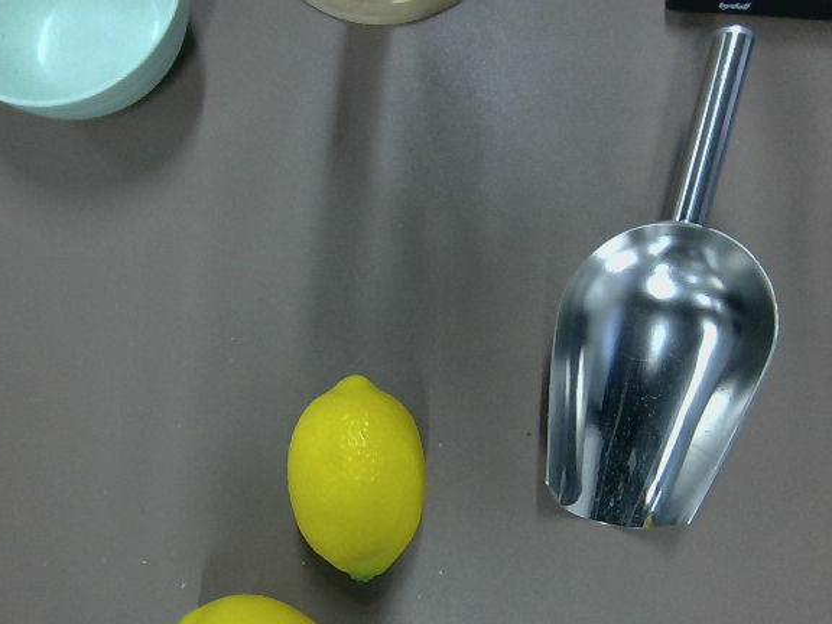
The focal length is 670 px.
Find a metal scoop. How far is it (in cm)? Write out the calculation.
Position in the image: (657, 382)
Opposite edges: (601, 244), (778, 326)
Apparent size = sqrt((778 - 601)^2 + (326 - 244)^2) = 195 px
Real size ≈ 8.7 cm
Distance = focal length * real size / apparent size = 670 * 8.7 / 195 = 29.9 cm
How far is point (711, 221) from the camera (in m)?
0.35
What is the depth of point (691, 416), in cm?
31.5
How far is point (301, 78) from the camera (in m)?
0.38
